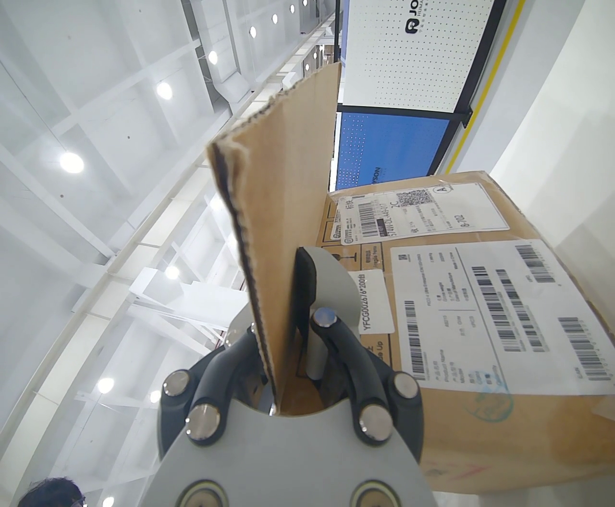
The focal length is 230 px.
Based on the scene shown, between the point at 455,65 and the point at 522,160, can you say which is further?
the point at 455,65

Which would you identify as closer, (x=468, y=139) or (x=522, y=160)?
(x=522, y=160)

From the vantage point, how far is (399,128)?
2.018 meters

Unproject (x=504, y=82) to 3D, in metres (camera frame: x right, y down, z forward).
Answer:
(1.308, -1.124, 1.265)

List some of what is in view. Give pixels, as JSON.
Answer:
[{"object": "box", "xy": [481, 432]}]

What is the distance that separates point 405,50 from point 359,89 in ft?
1.393

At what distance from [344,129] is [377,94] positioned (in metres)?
0.421

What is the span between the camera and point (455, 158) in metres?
1.921

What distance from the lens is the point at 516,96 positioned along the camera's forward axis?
3.760ft

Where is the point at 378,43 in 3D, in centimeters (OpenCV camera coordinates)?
(61.9, -161.0, 156.1)

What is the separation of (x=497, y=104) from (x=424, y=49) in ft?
2.178

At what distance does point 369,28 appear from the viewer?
150.1 centimetres

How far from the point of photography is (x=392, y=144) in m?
2.155

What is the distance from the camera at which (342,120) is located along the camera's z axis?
2.106 m

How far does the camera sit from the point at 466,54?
4.781 ft

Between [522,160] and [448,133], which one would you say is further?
[448,133]

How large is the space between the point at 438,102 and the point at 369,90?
575 millimetres

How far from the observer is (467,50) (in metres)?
1.437
